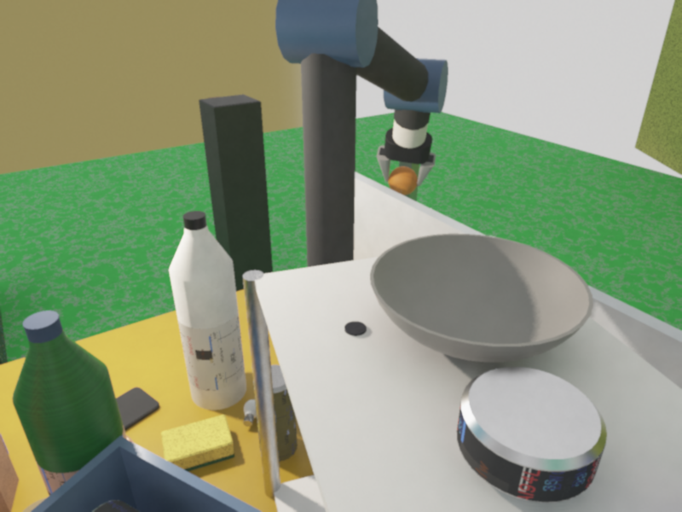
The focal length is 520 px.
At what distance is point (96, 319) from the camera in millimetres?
2462

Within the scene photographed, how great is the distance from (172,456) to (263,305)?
34.4 cm

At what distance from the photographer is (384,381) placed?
0.39 meters

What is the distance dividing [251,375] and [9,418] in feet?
1.21

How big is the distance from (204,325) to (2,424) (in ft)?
1.17

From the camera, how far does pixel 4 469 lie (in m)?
0.66

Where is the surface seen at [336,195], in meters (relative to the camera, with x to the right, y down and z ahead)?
(-0.006, -0.074, 0.637)

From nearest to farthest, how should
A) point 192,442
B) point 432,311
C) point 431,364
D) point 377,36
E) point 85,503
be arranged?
point 431,364
point 432,311
point 85,503
point 377,36
point 192,442

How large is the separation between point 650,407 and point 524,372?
0.334ft

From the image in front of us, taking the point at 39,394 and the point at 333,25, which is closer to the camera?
the point at 39,394

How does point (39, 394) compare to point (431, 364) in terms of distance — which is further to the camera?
point (39, 394)

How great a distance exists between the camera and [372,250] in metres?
0.96

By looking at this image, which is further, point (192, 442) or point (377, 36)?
point (192, 442)

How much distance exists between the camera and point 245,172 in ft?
6.94

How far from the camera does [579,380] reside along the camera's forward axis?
1.288 ft

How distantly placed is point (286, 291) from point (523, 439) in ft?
0.88

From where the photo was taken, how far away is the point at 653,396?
37.7 centimetres

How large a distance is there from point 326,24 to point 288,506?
56.7 centimetres

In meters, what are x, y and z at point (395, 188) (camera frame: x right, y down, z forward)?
(0.110, -0.138, 1.059)

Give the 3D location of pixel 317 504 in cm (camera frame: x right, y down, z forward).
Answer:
(-3.0, 31.3, 65.5)

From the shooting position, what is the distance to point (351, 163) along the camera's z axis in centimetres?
63.3

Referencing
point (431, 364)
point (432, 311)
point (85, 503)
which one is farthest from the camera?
point (85, 503)

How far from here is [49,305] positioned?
2571 millimetres
